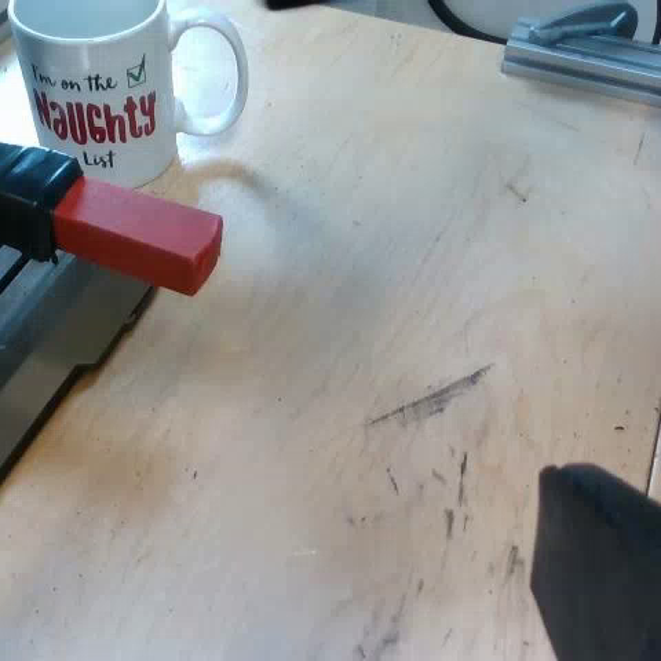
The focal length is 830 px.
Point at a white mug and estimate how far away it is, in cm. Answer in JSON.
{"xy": [92, 55], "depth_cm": 41.6}
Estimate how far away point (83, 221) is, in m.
0.236
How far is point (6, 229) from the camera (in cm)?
24.5
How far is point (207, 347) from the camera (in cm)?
40.7
